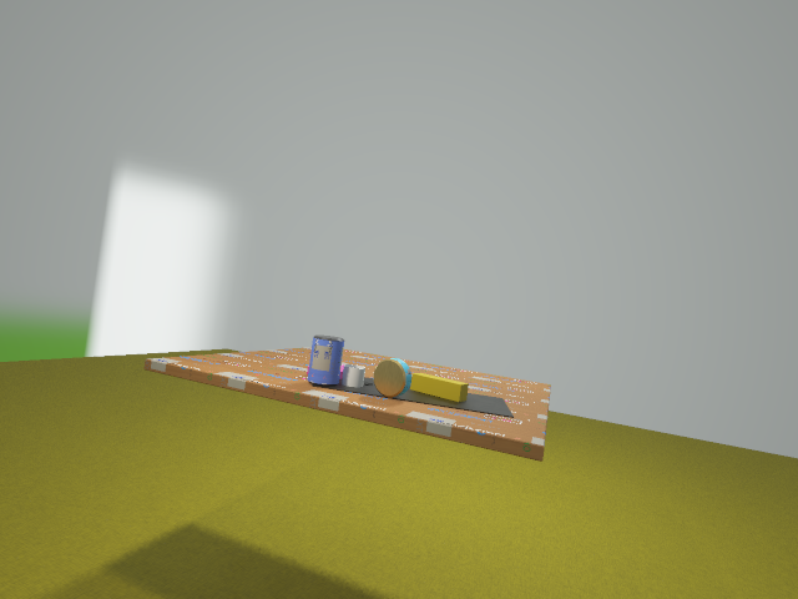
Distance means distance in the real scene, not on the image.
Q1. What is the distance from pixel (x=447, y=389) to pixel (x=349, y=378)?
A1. 23.2 centimetres

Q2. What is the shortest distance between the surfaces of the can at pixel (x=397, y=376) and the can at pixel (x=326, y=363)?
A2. 8.6 centimetres

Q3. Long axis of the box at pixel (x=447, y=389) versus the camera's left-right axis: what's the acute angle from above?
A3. 36 deg

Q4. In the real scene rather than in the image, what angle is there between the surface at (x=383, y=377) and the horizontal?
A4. 90 deg

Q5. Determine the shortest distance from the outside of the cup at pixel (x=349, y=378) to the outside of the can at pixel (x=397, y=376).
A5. 5.2 centimetres

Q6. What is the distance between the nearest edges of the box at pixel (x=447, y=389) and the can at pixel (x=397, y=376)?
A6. 10.1 centimetres

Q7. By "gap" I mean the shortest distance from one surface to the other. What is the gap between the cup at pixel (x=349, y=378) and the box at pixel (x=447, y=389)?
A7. 12.0 centimetres

